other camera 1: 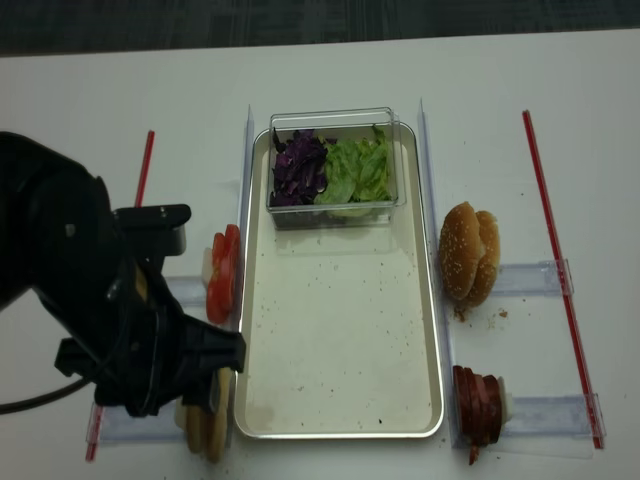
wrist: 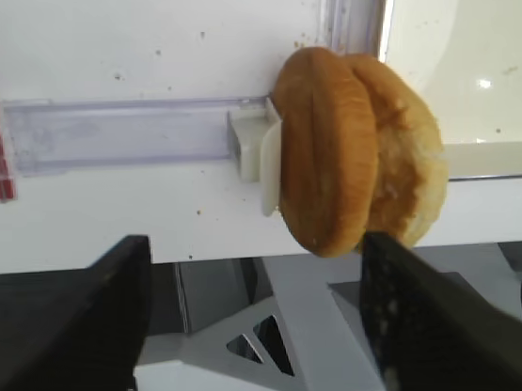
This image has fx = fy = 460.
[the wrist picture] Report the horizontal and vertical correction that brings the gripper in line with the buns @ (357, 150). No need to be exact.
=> right by 3 centimetres, then up by 2 centimetres
